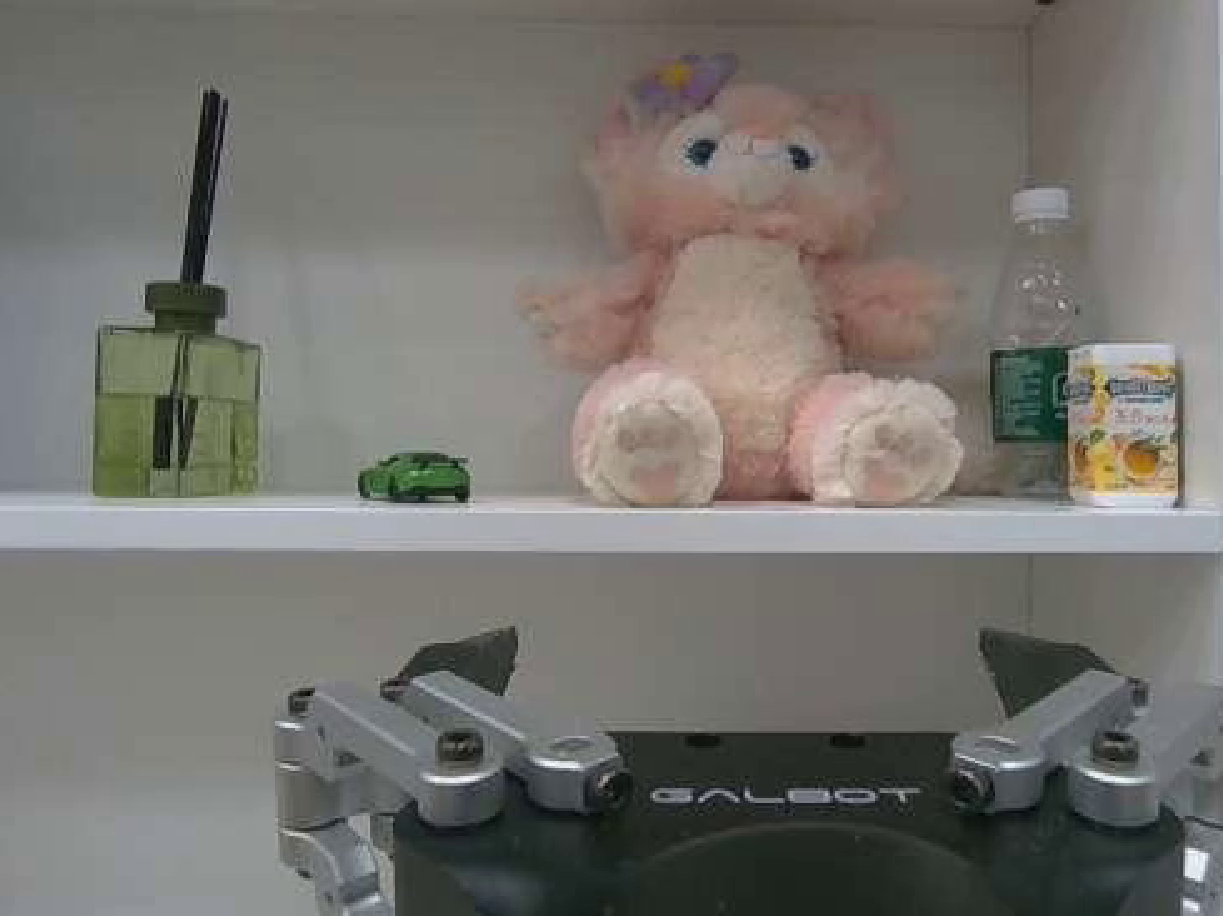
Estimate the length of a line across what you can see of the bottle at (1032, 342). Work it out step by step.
Real size ≈ 5.0 cm
Endpoints: (991, 342), (1081, 342)
Size in the image = 1081 - 991 = 90 px
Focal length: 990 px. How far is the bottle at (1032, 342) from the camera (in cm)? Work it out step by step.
Distance = focal length · real size / size in the image = 990 · 5.0 / 90 = 55.0 cm
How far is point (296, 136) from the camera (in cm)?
66.7
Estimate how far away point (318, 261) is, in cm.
66.7
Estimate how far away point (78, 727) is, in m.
0.652
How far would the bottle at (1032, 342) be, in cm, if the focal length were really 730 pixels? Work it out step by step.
Distance = focal length · real size / size in the image = 730 · 5.0 / 90 = 40.6 cm
